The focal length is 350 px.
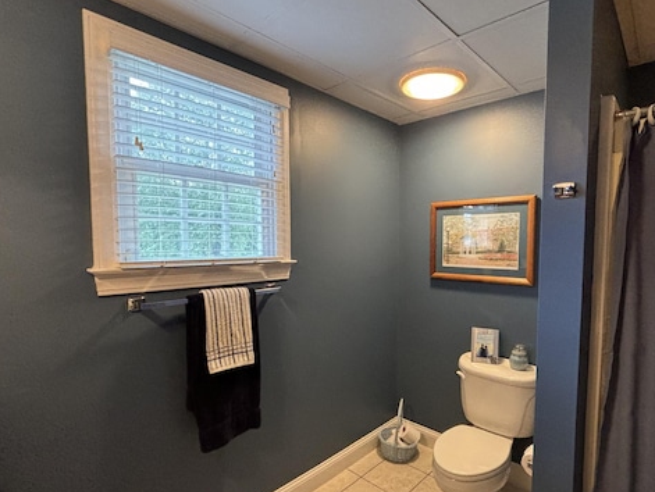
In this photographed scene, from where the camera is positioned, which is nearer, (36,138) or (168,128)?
(36,138)

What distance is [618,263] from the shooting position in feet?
3.37

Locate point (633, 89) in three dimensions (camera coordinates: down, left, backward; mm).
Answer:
(-763, -1505, -1616)

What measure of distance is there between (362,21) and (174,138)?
2.90 ft

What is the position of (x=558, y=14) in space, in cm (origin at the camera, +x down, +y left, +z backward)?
(-70, -71, -105)

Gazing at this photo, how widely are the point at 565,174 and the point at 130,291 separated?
159 cm

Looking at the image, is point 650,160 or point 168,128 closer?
point 650,160

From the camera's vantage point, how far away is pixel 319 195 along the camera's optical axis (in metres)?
2.07

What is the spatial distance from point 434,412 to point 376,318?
30.0 inches

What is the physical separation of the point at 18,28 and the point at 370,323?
2.06 meters

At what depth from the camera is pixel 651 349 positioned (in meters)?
0.96

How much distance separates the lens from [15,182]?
1262mm

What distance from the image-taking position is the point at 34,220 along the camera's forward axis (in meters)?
1.29

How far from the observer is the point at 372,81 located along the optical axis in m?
1.91

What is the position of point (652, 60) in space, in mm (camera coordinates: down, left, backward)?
(-875, -1545, -1558)

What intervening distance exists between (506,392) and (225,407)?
142 cm

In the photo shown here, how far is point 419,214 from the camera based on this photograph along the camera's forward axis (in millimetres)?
2419

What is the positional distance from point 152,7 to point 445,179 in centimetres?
171

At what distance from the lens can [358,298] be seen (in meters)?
2.28

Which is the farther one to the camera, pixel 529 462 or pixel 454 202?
pixel 454 202

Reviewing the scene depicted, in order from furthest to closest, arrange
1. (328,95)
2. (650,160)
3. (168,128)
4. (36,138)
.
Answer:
(328,95) → (168,128) → (36,138) → (650,160)

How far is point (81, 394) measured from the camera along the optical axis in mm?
1348

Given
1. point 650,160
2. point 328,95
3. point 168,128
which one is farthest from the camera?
point 328,95
